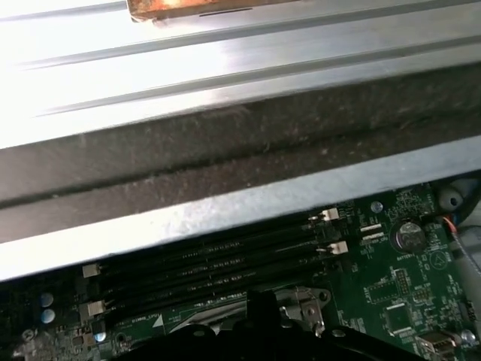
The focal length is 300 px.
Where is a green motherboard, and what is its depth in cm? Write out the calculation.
Pixel: (393, 283)
Edges: (49, 272), (457, 272)
Span in pixels = 457 - 49 = 408 px
True span ≈ 26.4 cm
Distance from the camera = focal length * true span / span in pixels = 300 * 26.4 / 408 = 19.4 cm
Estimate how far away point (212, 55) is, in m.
0.232
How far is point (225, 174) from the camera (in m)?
0.045
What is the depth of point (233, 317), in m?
0.181
